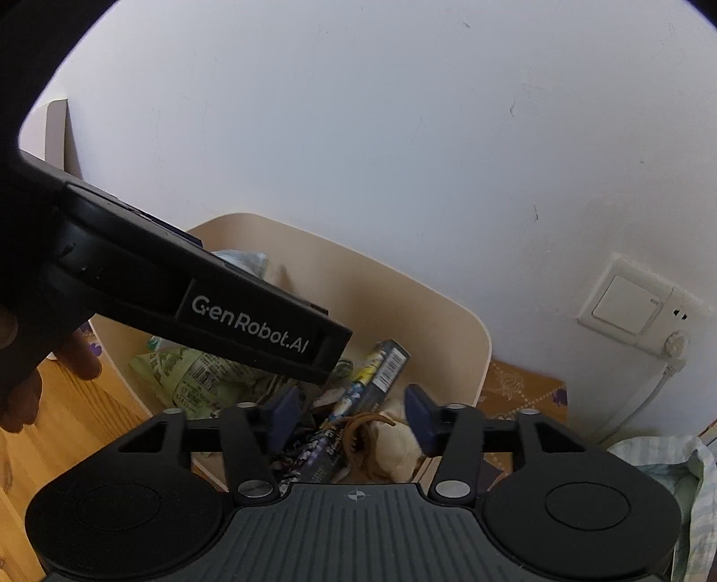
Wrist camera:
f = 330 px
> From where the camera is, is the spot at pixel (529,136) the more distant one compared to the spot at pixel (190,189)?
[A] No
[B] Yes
A
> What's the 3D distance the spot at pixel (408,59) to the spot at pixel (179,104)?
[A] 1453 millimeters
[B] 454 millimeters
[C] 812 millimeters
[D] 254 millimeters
D
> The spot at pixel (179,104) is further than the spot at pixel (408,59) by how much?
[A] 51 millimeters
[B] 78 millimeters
B
